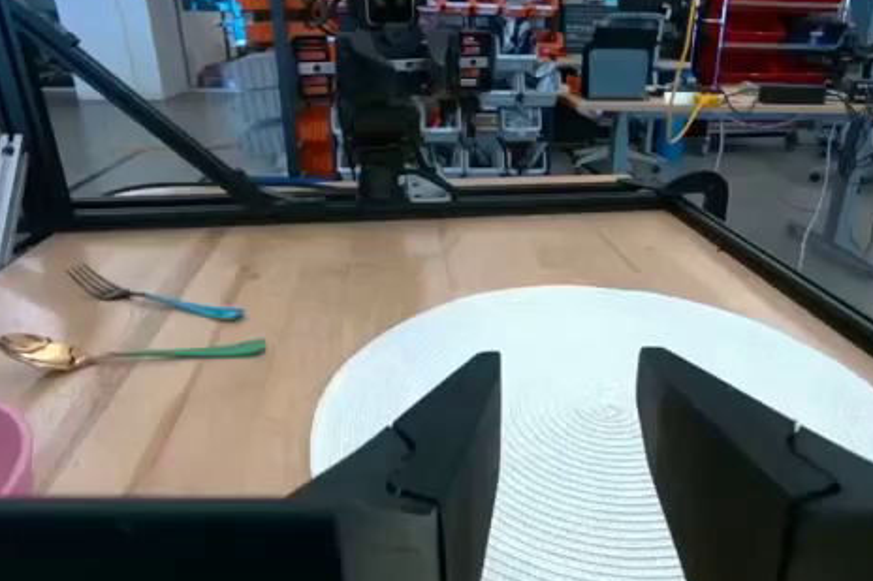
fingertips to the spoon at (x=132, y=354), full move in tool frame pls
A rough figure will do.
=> 0.29 m to the left, 0.16 m down, 0.29 m forward
